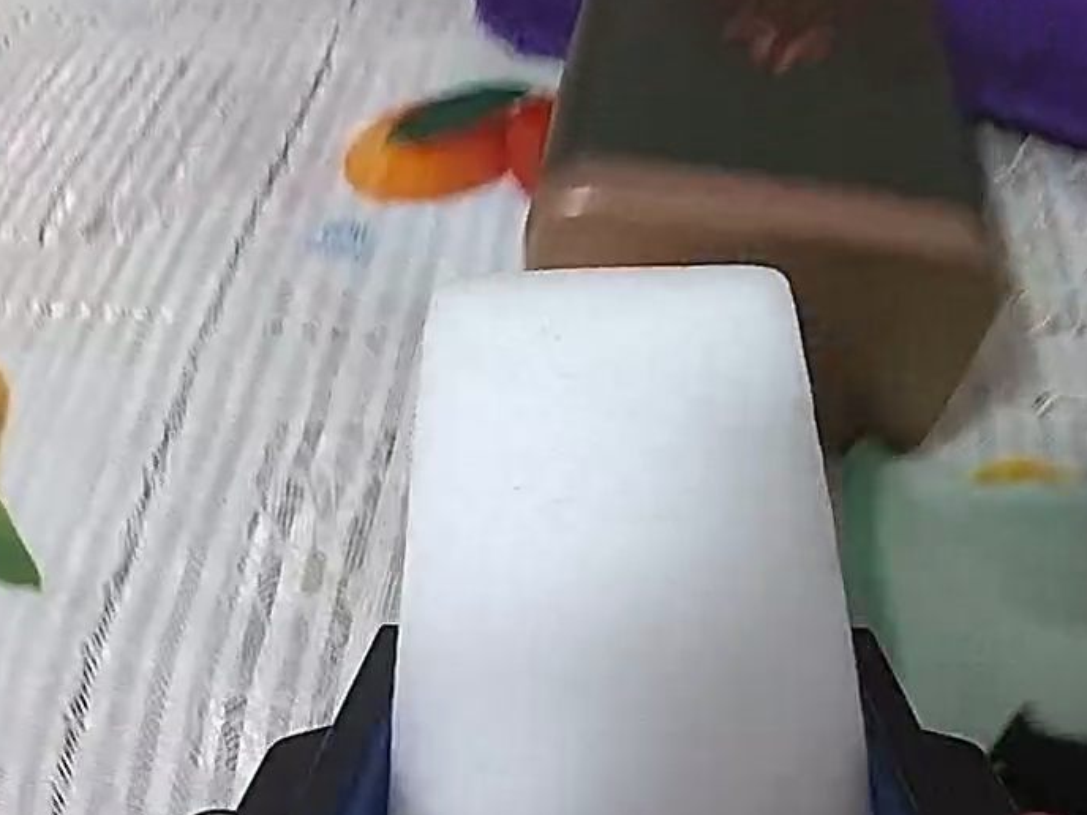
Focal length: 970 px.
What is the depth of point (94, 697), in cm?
15.5
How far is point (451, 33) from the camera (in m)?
0.268
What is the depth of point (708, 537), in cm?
10.6
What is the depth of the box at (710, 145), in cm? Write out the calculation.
Physical span ~ 7.6 cm
Opposite edges: (557, 105), (990, 218)
Apparent span = sqrt((990 - 557)**2 + (218 - 105)**2) = 448 px
Distance from the camera = focal length * physical span / apparent span = 970 * 7.6 / 448 = 16.5 cm
